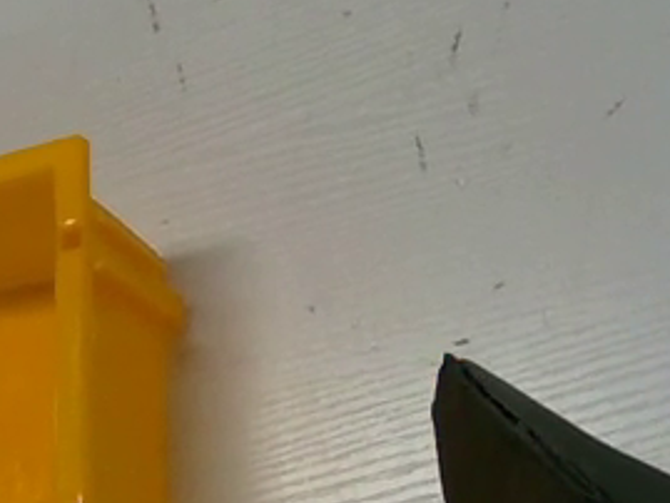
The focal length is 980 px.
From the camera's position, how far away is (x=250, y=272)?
1.131ft

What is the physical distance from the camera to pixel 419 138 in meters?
0.347

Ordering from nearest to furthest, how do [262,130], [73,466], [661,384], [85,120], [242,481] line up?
[73,466] → [661,384] → [242,481] → [262,130] → [85,120]

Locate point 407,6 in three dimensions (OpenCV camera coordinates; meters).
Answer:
(0.026, -0.091, 0.369)

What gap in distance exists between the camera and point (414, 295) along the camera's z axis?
1.070 ft

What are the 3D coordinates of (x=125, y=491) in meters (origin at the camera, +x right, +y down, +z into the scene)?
(-0.061, 0.070, 0.276)

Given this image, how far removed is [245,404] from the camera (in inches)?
12.87

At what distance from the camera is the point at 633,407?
0.296 meters

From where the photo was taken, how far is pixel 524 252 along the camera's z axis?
1.057 ft

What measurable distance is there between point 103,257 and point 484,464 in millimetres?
183

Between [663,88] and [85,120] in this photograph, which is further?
[85,120]

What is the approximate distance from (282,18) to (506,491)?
294mm

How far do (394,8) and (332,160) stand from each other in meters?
0.064

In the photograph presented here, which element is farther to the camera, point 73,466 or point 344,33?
point 344,33

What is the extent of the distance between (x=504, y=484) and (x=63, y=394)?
0.171 metres

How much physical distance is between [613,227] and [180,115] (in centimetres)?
16.5

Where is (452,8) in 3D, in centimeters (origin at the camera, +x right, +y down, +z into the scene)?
(4.1, -8.8, 36.3)

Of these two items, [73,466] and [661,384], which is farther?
[661,384]

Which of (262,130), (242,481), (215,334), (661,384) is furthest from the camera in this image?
(262,130)

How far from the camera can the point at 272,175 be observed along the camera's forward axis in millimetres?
357

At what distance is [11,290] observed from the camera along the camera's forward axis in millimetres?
357

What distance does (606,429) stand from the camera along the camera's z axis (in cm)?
29.6

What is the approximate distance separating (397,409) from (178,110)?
14.8 centimetres
